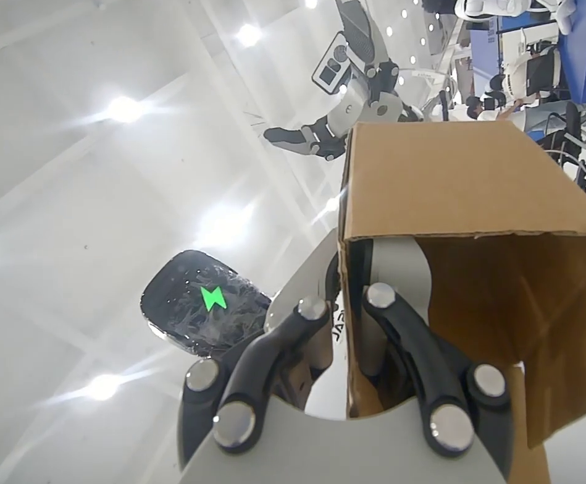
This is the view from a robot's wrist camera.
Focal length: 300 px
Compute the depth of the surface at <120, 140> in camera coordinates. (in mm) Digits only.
3171
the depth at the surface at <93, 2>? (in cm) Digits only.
284.5
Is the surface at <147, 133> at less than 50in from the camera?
no
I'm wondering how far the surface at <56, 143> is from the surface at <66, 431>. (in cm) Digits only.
287.8
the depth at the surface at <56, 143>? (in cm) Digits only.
288.1
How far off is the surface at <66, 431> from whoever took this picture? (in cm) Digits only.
324.2
